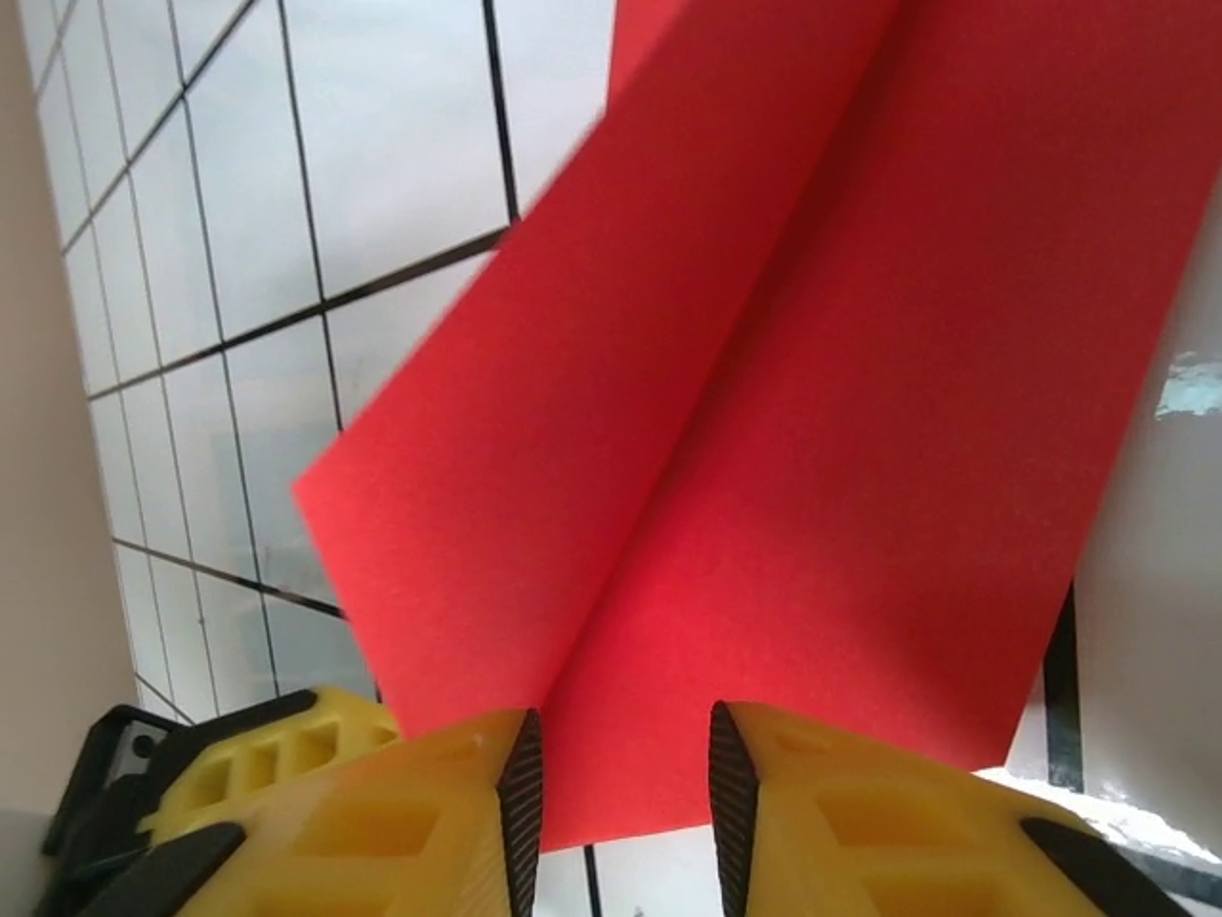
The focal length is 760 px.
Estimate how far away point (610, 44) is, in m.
0.133
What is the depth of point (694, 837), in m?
0.146
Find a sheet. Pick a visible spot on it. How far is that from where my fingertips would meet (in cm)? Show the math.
Where the fingertips would meet: pixel (627, 745), depth: about 9.3 cm
Sheet: pixel (804, 384), depth: about 10.5 cm
Forward = object depth - fingertip depth = 10.5 - 9.3 = 1.2 cm
Right of the fingertips: about 2.5 cm
Down from the fingertips: about -4.6 cm
Distance = sqrt(forward^2 + right^2 + down^2) = sqrt(1.2^2 + 2.5^2 + (-4.6)^2) = 5.4 cm
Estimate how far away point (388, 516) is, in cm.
10.6
